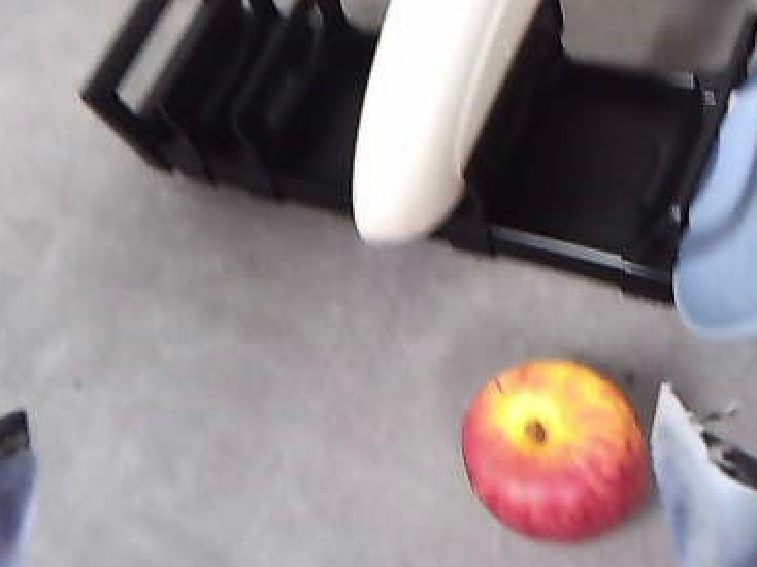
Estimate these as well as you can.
What three-part shift, in the hand's frame, reaches the apple? Answer: right by 7.8 cm, down by 12.5 cm, forward by 19.2 cm
